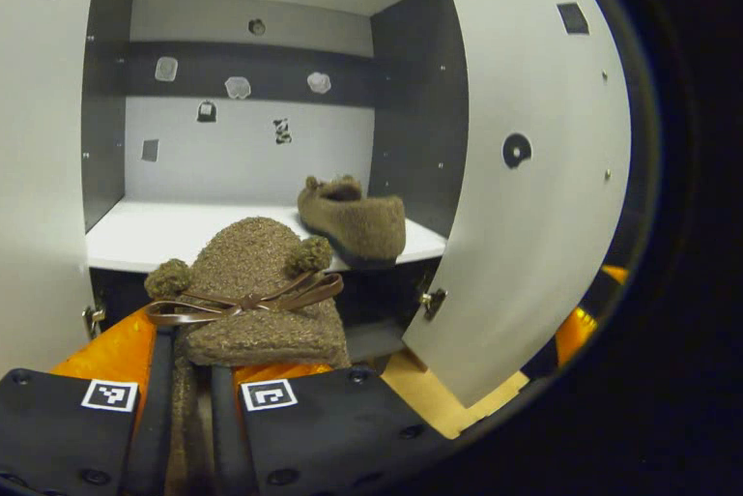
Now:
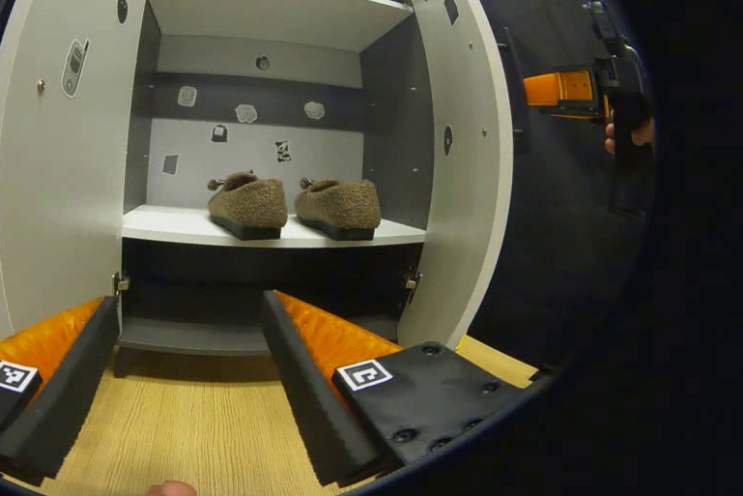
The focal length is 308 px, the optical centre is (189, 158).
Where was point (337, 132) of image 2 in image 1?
[345, 109]
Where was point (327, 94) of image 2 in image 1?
[333, 64]
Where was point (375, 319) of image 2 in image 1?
[373, 328]
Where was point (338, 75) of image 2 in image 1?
[346, 42]
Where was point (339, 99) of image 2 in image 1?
[348, 70]
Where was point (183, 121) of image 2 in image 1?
[162, 98]
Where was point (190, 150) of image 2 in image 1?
[173, 132]
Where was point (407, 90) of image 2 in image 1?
[433, 68]
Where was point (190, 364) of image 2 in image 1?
hidden
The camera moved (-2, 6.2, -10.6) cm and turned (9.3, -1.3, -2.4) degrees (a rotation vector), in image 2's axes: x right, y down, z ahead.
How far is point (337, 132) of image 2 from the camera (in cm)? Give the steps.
Match in image 1: (345, 109)
Lens distortion: too large to triangulate
Estimated depth ≈ 67.2 cm
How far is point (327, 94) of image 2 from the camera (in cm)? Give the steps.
Match in image 1: (333, 64)
Lens distortion: too large to triangulate
Estimated depth ≈ 67.0 cm
